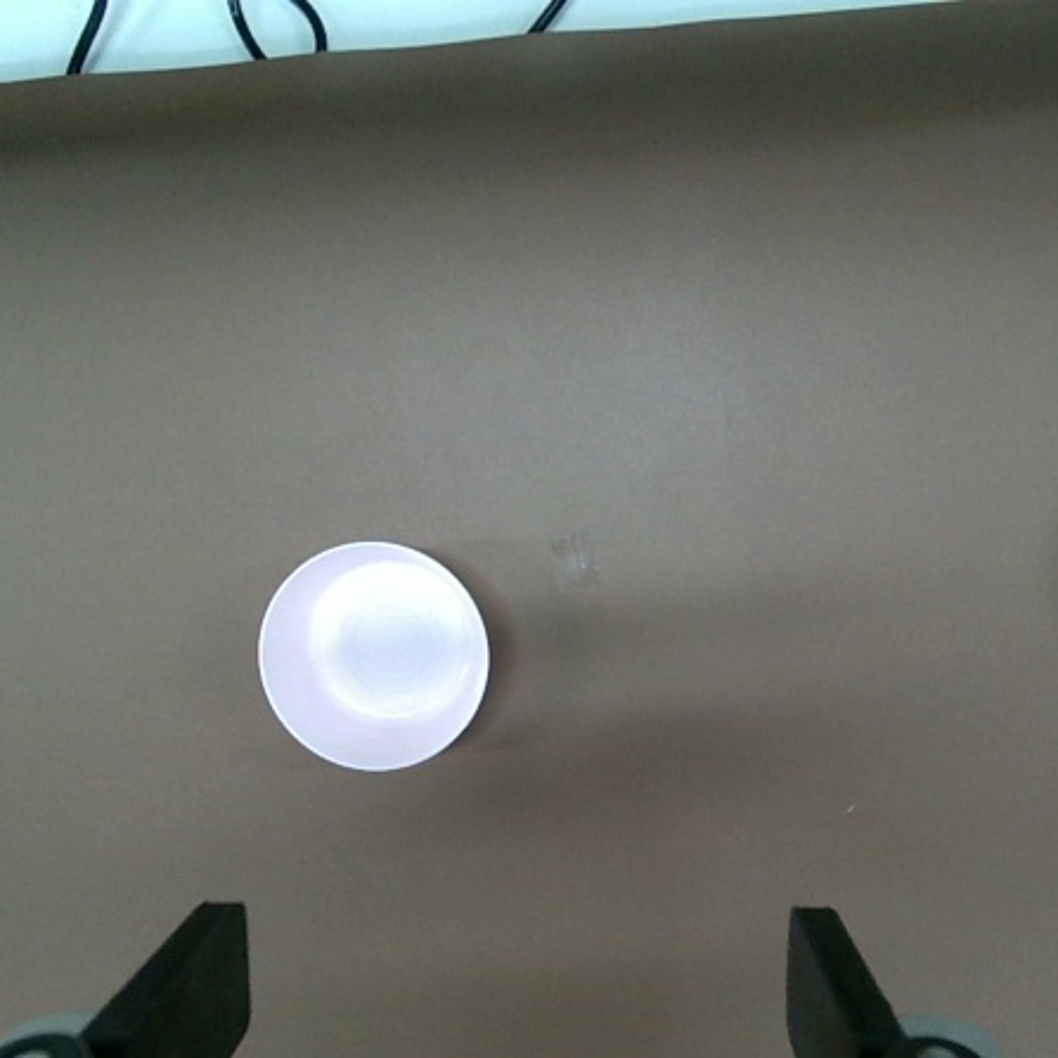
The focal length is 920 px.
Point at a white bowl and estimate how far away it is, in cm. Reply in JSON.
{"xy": [375, 640], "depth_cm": 50.7}
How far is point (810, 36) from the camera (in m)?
0.469
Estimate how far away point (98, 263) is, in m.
0.489
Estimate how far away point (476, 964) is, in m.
0.520
